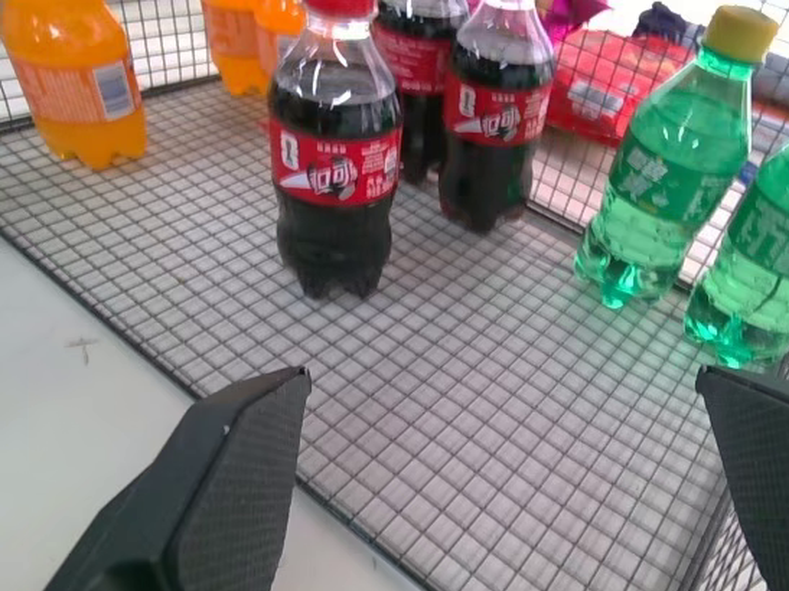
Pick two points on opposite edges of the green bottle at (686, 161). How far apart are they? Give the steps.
Real size ~ 5.8 cm
Opposite edges: (629, 127), (727, 185)
Size in the image = sqrt((727 - 629)**2 + (185 - 127)**2) = 114 px
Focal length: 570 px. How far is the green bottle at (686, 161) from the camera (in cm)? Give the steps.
Distance = focal length * real size / size in the image = 570 * 5.8 / 114 = 29.0 cm
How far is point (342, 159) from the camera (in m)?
0.259
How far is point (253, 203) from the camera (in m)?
0.380
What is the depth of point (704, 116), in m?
0.274
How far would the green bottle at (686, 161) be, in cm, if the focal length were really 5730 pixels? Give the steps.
Distance = focal length * real size / size in the image = 5730 * 5.8 / 114 = 291.5 cm
